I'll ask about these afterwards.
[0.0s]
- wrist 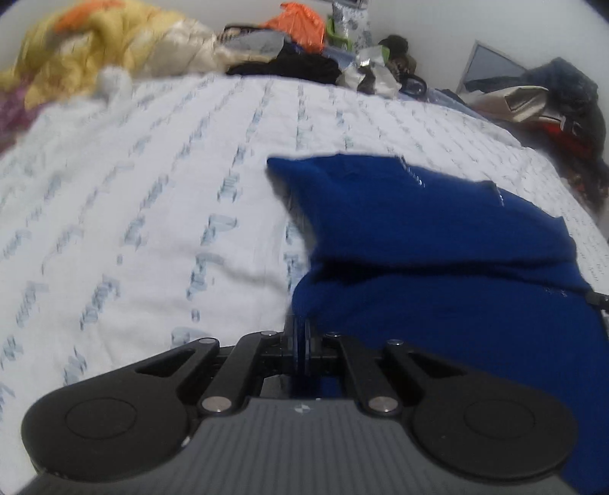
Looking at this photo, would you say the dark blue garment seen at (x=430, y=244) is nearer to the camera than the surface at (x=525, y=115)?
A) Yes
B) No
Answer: A)
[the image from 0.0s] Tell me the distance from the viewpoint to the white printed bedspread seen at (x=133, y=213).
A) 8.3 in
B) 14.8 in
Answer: A)
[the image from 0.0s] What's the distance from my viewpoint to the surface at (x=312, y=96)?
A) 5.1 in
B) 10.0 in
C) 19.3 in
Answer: C)
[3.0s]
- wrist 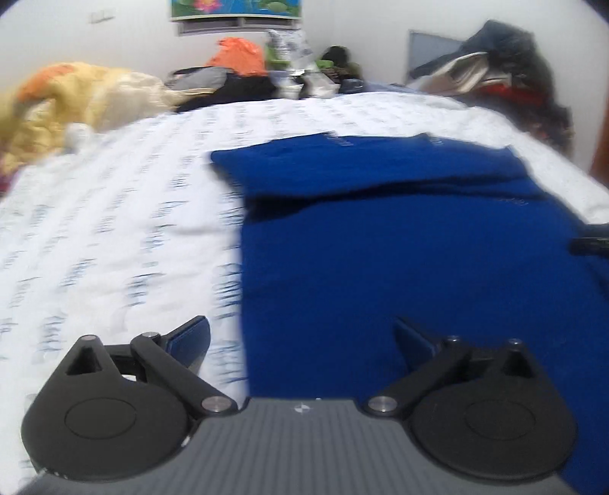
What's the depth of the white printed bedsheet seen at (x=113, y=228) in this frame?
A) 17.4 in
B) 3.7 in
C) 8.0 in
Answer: C)
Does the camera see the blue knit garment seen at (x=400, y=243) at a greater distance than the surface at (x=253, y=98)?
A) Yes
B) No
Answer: B)
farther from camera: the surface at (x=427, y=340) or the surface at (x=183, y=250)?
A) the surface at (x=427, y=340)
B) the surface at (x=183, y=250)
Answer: B)
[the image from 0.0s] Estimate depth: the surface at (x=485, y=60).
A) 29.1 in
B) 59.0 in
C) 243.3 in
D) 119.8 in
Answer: B)
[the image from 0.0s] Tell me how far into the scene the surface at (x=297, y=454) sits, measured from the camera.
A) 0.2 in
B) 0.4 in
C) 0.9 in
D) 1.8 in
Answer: D)
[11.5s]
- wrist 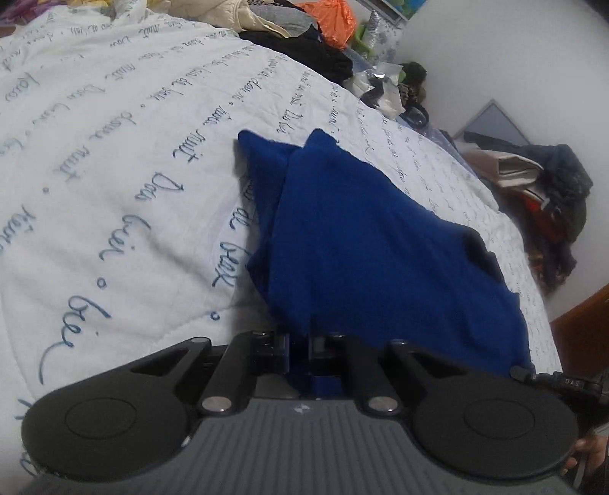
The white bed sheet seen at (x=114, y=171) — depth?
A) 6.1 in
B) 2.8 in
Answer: A)
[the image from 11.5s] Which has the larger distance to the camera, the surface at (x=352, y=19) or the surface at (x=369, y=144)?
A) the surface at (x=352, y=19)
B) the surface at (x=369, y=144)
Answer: A)
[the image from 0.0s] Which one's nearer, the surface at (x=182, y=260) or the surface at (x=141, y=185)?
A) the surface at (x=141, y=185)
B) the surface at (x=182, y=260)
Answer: B)
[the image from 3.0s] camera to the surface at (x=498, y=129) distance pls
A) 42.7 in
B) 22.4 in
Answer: B)
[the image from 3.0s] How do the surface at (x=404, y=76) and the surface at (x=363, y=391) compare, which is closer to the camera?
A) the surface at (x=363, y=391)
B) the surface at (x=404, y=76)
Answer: A)
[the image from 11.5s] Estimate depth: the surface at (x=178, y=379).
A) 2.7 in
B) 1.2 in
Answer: A)
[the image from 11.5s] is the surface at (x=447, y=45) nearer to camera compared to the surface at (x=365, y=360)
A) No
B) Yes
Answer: A)
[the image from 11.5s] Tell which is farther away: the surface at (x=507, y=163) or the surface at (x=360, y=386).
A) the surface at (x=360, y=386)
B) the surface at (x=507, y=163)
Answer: B)
